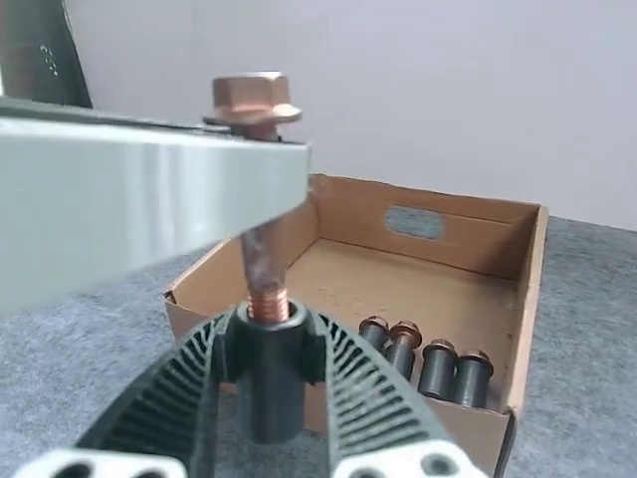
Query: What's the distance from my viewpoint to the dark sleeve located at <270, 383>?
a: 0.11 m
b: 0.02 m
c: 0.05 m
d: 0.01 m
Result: a: 0.11 m
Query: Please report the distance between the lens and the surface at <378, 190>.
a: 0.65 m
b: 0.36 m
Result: b: 0.36 m
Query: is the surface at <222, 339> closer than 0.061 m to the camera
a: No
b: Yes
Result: a: No
